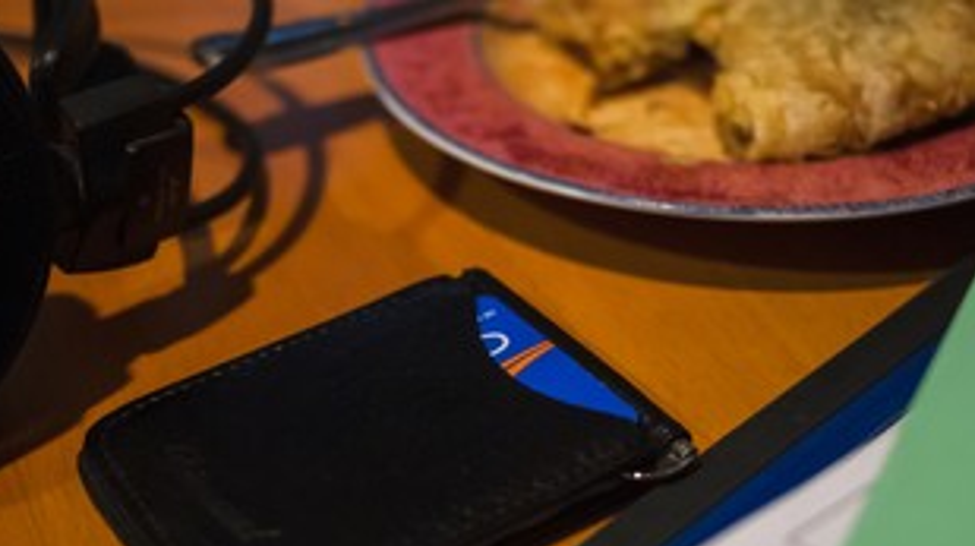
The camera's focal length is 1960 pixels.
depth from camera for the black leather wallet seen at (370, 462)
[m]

0.351 m

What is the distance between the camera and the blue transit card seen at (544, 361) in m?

0.378 m

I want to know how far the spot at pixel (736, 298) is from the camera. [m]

0.416 m

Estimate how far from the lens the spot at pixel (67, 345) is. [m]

0.401 m

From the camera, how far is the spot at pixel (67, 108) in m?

0.370 m

